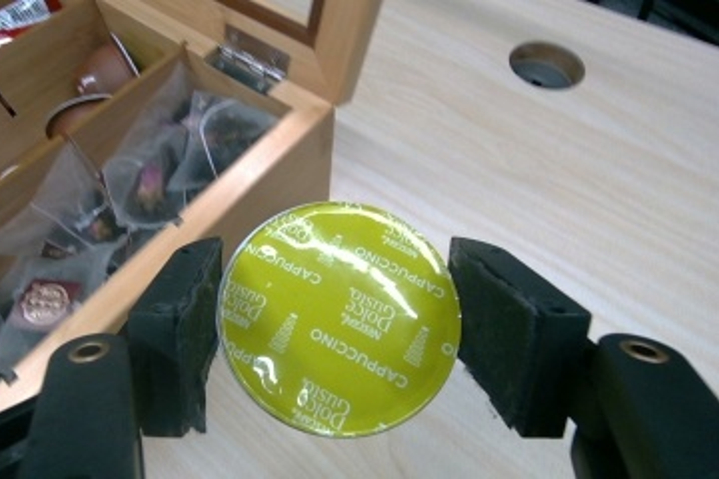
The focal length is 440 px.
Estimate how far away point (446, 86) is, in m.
0.290
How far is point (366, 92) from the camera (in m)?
0.289
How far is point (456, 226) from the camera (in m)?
0.237
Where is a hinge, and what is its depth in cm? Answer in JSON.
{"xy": [246, 58], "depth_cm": 19.6}
